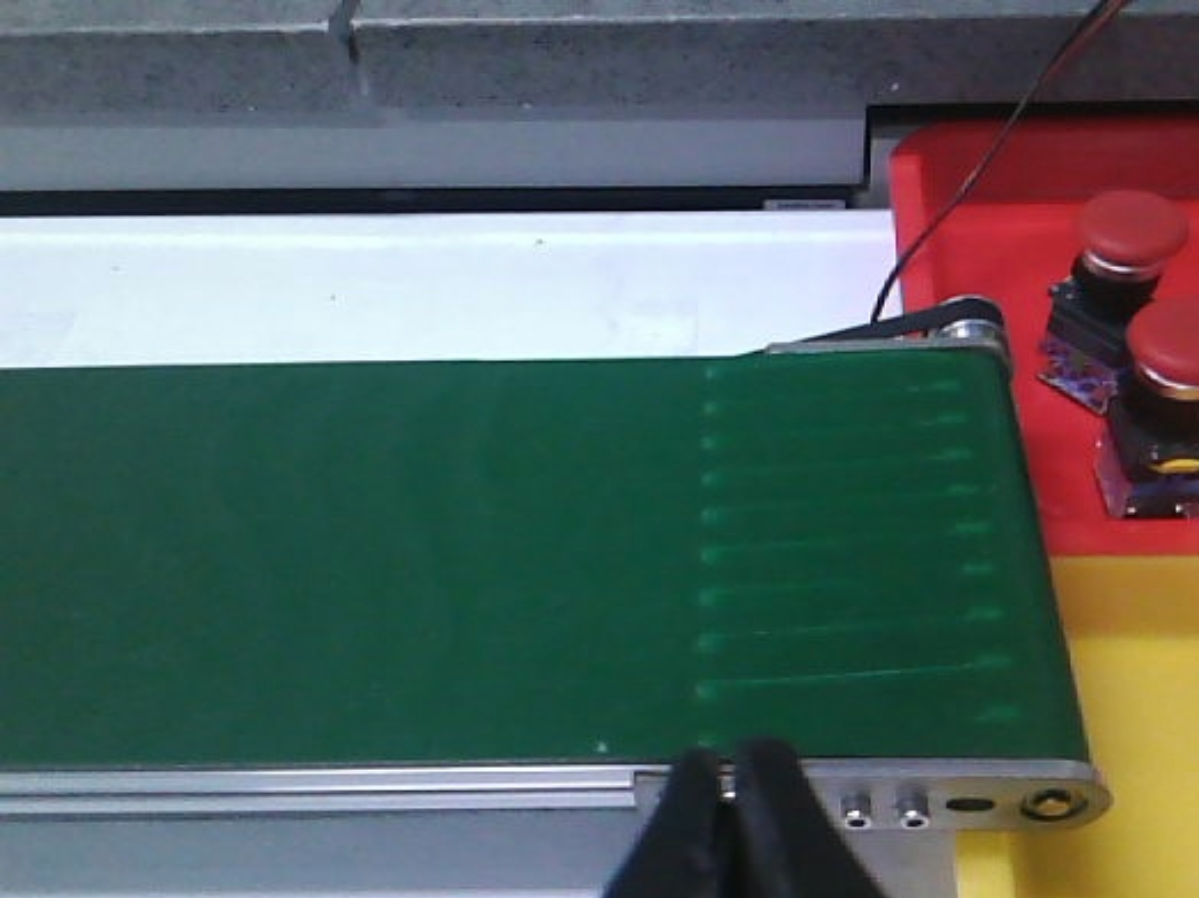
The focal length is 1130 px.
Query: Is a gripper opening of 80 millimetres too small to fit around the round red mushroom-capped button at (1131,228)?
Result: No
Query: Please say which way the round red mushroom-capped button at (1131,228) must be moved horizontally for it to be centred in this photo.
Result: left
